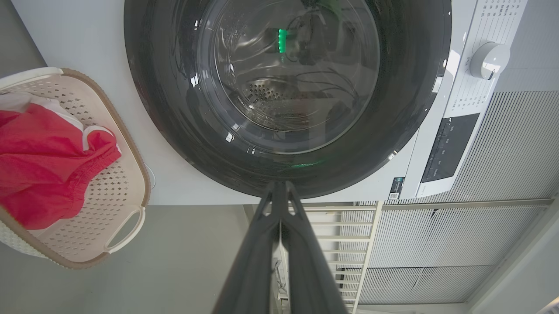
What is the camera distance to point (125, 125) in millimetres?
438

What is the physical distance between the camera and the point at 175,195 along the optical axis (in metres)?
0.519

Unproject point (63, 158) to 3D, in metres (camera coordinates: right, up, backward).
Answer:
(-0.340, 0.012, -0.315)

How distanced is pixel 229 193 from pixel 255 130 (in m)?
0.165

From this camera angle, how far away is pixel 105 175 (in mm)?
462

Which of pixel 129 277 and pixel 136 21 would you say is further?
pixel 129 277

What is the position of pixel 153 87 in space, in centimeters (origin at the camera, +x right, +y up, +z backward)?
(-22.6, 14.2, -37.1)

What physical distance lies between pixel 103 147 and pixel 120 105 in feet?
0.357

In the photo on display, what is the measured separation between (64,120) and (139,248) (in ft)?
1.650

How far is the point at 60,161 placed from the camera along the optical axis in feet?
1.022

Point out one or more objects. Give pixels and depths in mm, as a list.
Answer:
- white railing (345, 237): 1921 mm

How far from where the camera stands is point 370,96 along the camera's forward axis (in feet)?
1.242

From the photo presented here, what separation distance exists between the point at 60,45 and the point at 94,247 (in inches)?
15.93

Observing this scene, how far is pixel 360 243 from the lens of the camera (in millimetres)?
1941

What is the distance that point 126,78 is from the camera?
0.404 m

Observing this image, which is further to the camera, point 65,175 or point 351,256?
point 351,256

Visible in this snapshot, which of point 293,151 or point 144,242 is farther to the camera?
point 144,242

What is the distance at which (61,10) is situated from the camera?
36.1 cm
